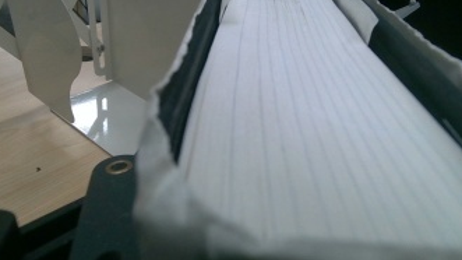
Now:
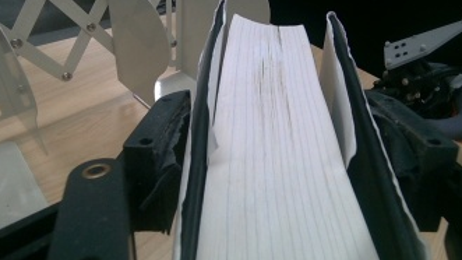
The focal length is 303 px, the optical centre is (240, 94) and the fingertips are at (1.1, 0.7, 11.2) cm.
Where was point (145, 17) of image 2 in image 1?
[57, 11]
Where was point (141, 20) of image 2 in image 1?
[53, 17]
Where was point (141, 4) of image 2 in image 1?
out of view
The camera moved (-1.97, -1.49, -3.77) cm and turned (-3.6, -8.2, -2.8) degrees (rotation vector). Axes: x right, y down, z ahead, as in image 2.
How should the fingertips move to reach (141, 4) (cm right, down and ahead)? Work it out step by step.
Match in image 1: out of view, so can't triangulate
Depth ~ 27.4 cm
Right of the camera = (x - centre x) * depth / focal length = (141 - 240) * 27.4 / 303 = -9.0 cm
Down from the camera = (y - centre y) * depth / focal length = (4 - 94) * 27.4 / 303 = -8.1 cm
From the fingertips = (right, down, depth) - fingertips = (-9.0, -8.1, 27.4) - (1.1, 0.7, 11.2) = (-10.1, -8.8, 16.2) cm
Would closing now pinch that exact spot? no
